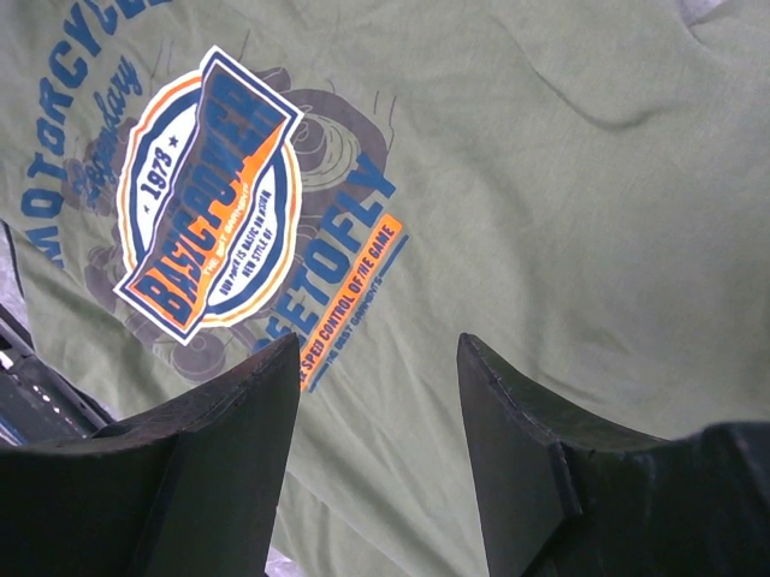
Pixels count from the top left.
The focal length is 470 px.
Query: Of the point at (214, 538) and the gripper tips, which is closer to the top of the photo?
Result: the gripper tips
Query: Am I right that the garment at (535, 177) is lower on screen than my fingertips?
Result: no
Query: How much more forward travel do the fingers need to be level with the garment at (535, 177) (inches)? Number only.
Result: 4.4
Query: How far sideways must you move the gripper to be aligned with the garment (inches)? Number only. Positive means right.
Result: 2.9
